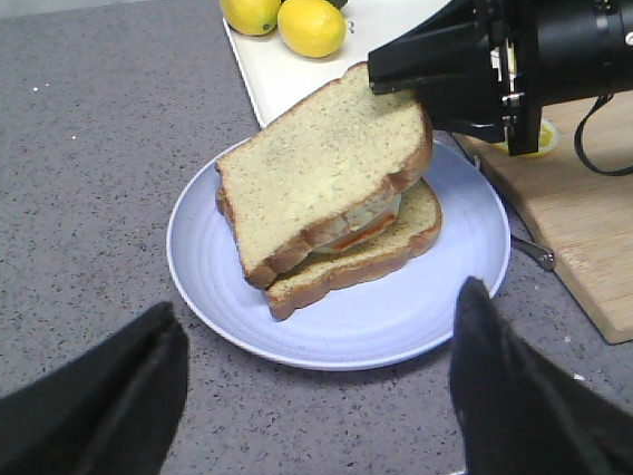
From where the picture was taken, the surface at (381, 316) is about 343 mm away.
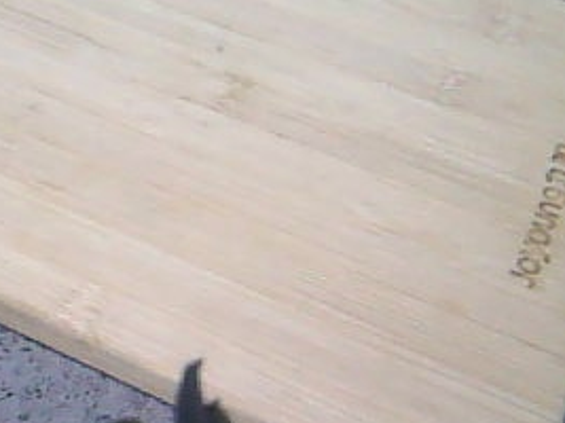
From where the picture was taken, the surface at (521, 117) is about 402 mm away.
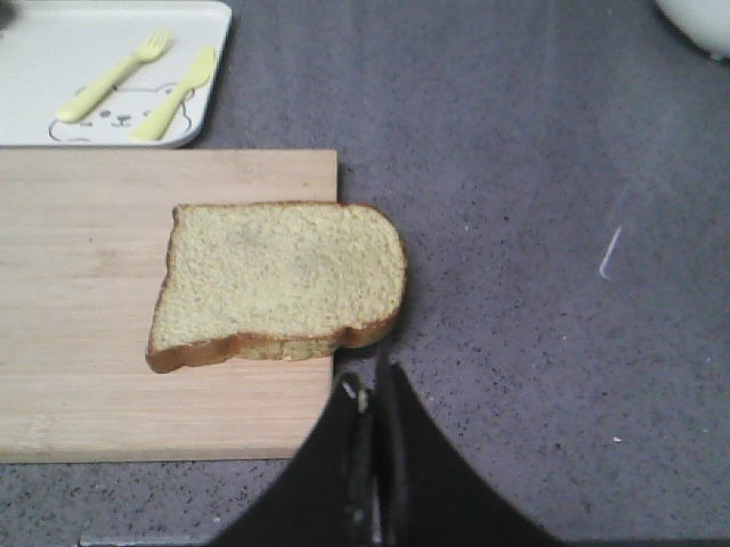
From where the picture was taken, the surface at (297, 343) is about 299 mm away.
